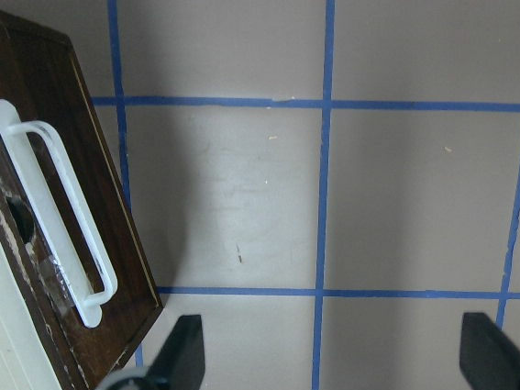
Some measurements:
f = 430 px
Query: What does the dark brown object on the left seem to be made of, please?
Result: Wood, or a wood-like material.
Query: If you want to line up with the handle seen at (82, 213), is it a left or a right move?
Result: left
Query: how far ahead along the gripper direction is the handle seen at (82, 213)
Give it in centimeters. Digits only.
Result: 19.5
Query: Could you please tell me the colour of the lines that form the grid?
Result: Blue.
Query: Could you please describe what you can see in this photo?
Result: The camera looks down on a pale grey surface divided into large squares by blue lines. On the left is part of a dark brown object with a white, handle-like bar attached, next to a pale panel. Dark gripper fingers show at the bottom edge of the photo.
